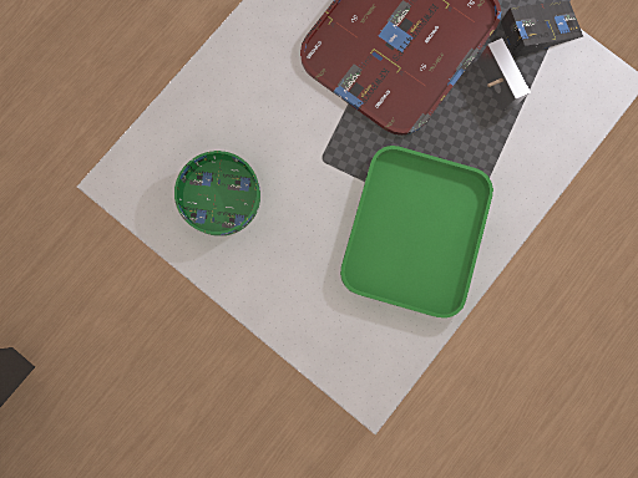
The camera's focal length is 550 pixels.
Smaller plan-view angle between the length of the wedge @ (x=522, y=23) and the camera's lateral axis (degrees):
18°
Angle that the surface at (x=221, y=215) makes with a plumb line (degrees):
90°
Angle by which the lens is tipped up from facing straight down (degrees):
7°
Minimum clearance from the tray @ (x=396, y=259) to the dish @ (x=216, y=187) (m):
0.153 metres
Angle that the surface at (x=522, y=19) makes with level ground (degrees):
18°
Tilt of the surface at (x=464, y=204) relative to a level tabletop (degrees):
0°
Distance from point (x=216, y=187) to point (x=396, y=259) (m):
0.316 metres
